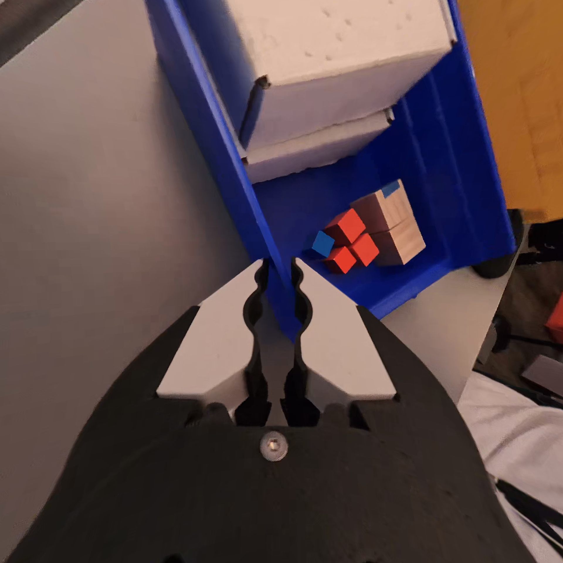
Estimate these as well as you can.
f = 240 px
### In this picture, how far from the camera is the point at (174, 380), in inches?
About 2.7 in

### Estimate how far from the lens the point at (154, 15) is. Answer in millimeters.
About 138 mm

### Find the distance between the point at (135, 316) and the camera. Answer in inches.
About 7.4 in

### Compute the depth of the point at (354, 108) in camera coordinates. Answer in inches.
About 6.4 in

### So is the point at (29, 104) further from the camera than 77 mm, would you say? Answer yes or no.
Yes

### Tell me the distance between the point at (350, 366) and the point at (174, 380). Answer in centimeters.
About 5.1 cm

